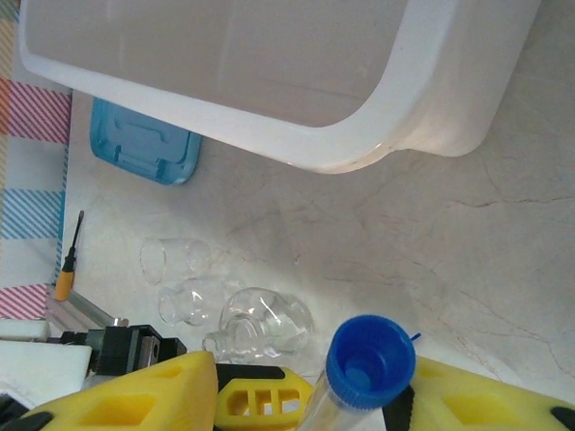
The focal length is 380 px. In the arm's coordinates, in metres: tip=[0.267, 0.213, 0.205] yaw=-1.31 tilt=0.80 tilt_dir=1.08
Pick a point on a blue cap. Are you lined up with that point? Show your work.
Blue cap: pixel (370, 361)
Going straight down, the gripper lands at: (475, 290)
Error right in the picture: about 0.024 m, ignoring height (the point only appears left of the landing spot because of the viewpoint)
Error up in the picture: about 0.008 m, ignoring height (the point only appears below the landing spot because of the viewpoint)
Picture right, in the arm's axes = (cos(yaw), sin(yaw)) = (cos(-1.31), sin(-1.31)) = (0.258, -0.966)
Picture up, in the arm's axes = (-sin(yaw), cos(yaw)) = (0.966, 0.258)
Move = error right * picture right + error up * picture up = 0.024 * (0.258, -0.966) + 0.008 * (0.966, 0.258) = (0.014, -0.021) m
New position = tip + move = (0.267, 0.213) + (0.014, -0.021) = (0.281, 0.192) m
Distance to move = sqrt(0.014^2 + (-0.021)^2) = 0.025 m
Lined up (within 0.02 m)? 0.025 >= 0.02, so no
